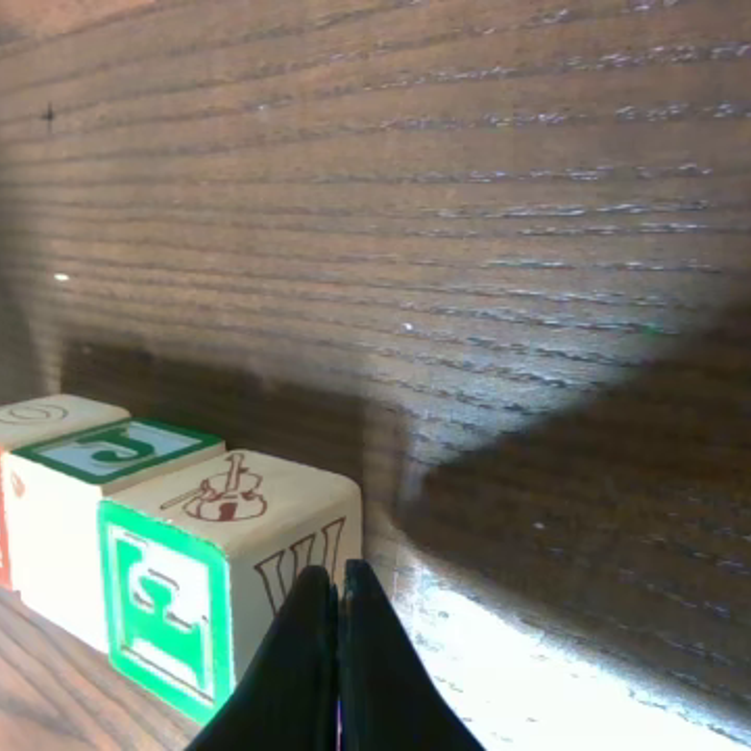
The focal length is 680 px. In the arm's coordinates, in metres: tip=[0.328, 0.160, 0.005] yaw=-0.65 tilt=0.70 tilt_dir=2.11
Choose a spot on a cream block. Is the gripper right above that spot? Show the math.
Cream block: pixel (53, 547)
Where the gripper would land: (389, 575)
Offset right in the image ≈ -0.048 m
Offset up in the image ≈ 0.001 m
Image right, in the arm's axes = (cos(yaw), sin(yaw)) = (cos(-0.65), sin(-0.65)) = (0.796, -0.605)
Image up, in the arm's axes = (-sin(yaw), cos(yaw)) = (0.605, 0.796)
Move = offset right × image right + offset up × image up = -0.048 × (0.796, -0.605) + 0.001 × (0.605, 0.796) = (-0.038, 0.030) m
New position = tip + move = (0.328, 0.160) + (-0.038, 0.030) = (0.290, 0.190) m
Distance to move = √((-0.038)² + 0.030²) = 0.048 m
Lined up (within 0.02 m)? 0.048 ≥ 0.02, so no
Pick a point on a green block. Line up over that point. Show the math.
Green block: pixel (165, 601)
Where the gripper would land: (389, 575)
Offset right in the image ≈ -0.019 m
Offset up in the image ≈ 0.002 m
Image right, in the arm's axes = (cos(yaw), sin(yaw)) = (cos(-0.65), sin(-0.65)) = (0.796, -0.605)
Image up, in the arm's axes = (-sin(yaw), cos(yaw)) = (0.605, 0.796)
Move = offset right × image right + offset up × image up = -0.019 × (0.796, -0.605) + 0.002 × (0.605, 0.796) = (-0.014, 0.013) m
New position = tip + move = (0.328, 0.160) + (-0.014, 0.013) = (0.314, 0.173) m
Distance to move = √((-0.014)² + 0.013²) = 0.019 m
Lined up before the move (within 0.02 m)? 0.019 < 0.02, so yes
